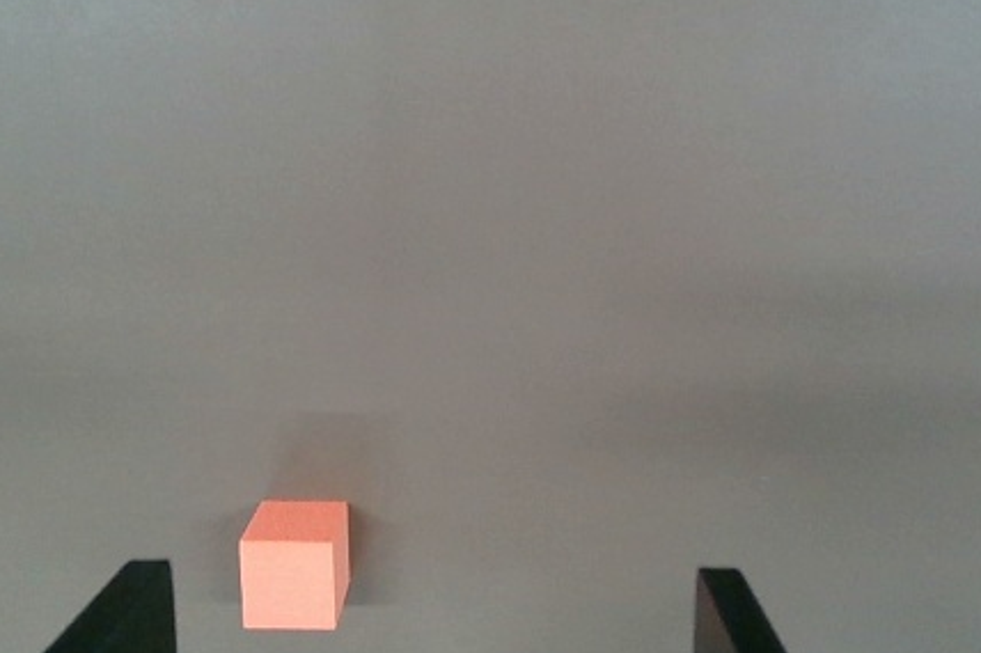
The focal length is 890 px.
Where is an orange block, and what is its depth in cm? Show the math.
Position in the image: (294, 544)
Edges: (294, 500), (294, 628)
Apparent size = 628 − 500 = 128 px
Real size ≈ 8.2 cm
Depth = focal length × real size ÷ apparent size = 890 × 8.2 ÷ 128 = 57.0 cm
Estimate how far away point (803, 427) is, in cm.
61.2
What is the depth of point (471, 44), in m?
0.557
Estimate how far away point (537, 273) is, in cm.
58.7
